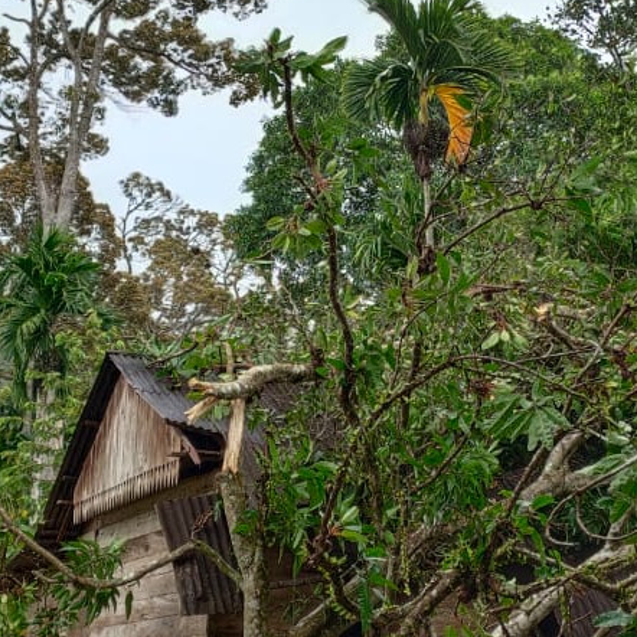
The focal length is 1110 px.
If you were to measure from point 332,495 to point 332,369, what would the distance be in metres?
0.70

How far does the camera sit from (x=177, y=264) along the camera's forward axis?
28.0 meters

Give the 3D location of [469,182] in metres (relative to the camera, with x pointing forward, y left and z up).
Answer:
(5.45, -0.74, 0.67)

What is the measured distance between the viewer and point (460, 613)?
15.7 ft

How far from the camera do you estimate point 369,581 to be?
13.8 feet

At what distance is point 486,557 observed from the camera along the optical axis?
15.3 feet

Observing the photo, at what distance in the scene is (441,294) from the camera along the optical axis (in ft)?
15.2

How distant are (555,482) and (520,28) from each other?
18.1 meters

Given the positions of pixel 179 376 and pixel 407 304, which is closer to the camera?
pixel 407 304

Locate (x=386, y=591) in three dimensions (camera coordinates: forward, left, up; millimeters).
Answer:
(5037, -315, -1255)

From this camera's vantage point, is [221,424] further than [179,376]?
Yes

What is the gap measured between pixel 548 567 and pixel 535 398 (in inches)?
24.7

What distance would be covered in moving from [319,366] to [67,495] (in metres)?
8.89

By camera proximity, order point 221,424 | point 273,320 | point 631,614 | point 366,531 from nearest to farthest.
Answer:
point 631,614 < point 366,531 < point 273,320 < point 221,424

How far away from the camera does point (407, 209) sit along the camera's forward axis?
5.47 metres

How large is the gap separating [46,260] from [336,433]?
51.1 ft

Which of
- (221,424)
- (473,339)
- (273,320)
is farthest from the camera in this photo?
(221,424)

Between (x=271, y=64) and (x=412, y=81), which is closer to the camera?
(x=271, y=64)

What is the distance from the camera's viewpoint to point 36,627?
660 centimetres

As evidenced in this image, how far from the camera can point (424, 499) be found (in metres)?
5.14

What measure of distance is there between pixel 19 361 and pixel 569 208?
58.8 feet

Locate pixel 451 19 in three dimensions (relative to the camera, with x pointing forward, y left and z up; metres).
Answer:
(13.39, -1.60, 3.57)

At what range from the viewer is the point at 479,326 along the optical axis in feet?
19.2
